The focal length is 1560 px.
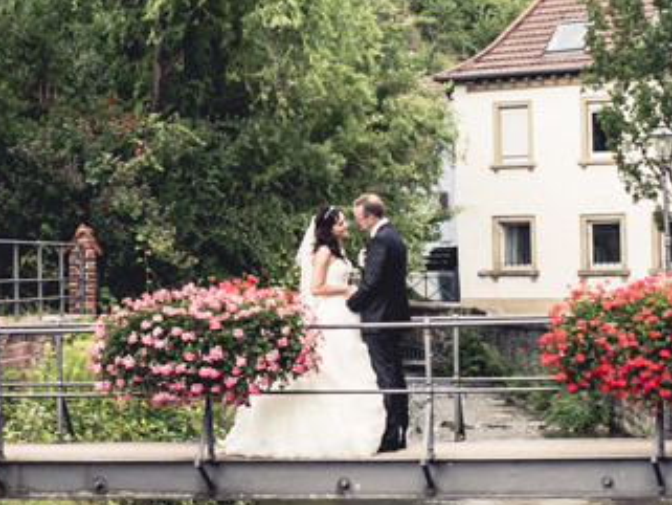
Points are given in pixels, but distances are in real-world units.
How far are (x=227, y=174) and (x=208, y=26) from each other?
243cm

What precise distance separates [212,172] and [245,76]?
6.35 ft

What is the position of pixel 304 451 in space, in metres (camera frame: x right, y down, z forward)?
(-0.22, 1.41, 11.05)

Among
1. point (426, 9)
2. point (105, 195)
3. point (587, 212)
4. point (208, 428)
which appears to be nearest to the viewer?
point (208, 428)

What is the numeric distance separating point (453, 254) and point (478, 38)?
59.4ft

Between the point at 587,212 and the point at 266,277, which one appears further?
the point at 587,212

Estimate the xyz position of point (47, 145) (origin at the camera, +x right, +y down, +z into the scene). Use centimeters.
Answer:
(-432, -160, 2354)

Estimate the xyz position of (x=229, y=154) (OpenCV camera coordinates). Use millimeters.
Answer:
(-1683, -1554, 24772)

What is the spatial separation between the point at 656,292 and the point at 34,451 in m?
4.51

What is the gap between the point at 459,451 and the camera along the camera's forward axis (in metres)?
10.5

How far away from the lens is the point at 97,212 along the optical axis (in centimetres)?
2376

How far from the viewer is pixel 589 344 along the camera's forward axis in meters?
10.1

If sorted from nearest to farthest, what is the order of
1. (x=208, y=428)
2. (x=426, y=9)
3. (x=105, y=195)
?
(x=208, y=428)
(x=105, y=195)
(x=426, y=9)

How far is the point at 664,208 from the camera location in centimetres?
2862

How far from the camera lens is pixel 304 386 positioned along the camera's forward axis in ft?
37.1

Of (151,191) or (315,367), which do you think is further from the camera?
(151,191)

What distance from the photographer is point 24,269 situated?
23.4 meters

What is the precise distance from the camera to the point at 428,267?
46.7 meters

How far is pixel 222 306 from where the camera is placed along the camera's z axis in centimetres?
1019

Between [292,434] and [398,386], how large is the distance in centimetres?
88

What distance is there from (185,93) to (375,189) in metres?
7.41

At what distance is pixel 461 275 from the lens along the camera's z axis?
43879 mm

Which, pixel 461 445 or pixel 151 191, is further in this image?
pixel 151 191
